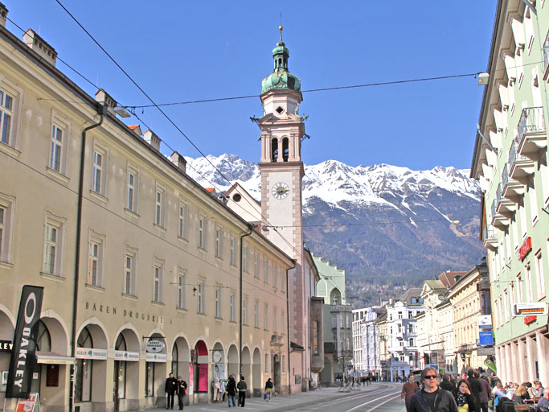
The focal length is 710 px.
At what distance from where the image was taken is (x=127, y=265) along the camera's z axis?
27109 mm

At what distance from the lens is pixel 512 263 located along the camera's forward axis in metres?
31.5

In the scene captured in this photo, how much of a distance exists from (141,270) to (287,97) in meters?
39.3

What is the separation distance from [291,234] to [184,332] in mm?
29966

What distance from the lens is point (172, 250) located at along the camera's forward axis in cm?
3138

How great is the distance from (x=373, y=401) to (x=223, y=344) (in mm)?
11984

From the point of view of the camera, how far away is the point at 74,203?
74.3 ft

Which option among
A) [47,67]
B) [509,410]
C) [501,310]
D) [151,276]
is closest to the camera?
[509,410]

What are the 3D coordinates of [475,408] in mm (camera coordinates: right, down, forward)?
(4474, 4502, 15890)

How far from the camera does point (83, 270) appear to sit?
2292 centimetres

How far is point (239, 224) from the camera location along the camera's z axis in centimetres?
4158

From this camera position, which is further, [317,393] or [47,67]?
[317,393]

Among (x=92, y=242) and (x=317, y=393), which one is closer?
(x=92, y=242)

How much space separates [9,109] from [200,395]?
20.0m

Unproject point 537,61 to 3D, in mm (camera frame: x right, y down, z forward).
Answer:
(7752, -4256, 21067)

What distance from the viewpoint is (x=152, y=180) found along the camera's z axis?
2966 centimetres

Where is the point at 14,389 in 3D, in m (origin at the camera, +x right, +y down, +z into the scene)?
(-6.57, 4.64, 17.91)

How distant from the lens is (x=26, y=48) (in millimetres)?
19614

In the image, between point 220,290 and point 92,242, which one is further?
point 220,290

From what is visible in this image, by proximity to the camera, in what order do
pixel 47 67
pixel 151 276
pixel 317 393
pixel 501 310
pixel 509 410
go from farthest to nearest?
pixel 317 393, pixel 501 310, pixel 151 276, pixel 47 67, pixel 509 410

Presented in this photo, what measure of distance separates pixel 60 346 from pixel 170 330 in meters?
9.53

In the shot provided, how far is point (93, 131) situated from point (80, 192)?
2393 millimetres

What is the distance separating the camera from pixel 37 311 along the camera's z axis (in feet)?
62.2
